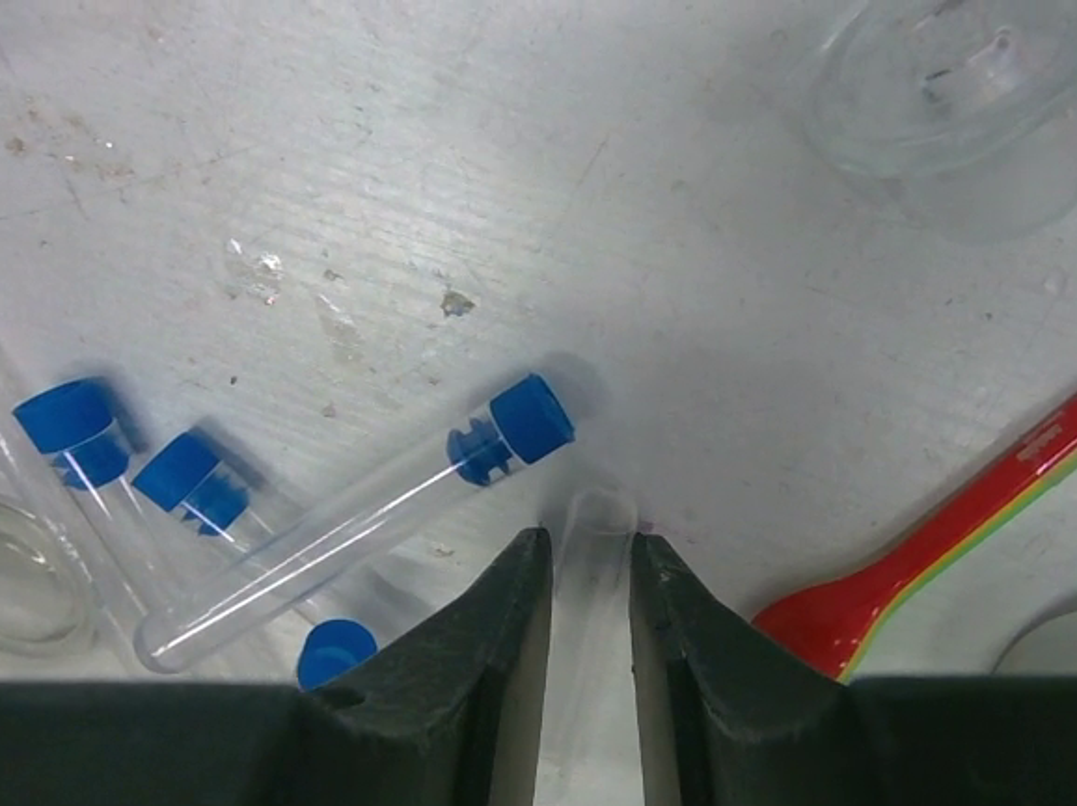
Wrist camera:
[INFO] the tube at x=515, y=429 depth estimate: 0.13 meters
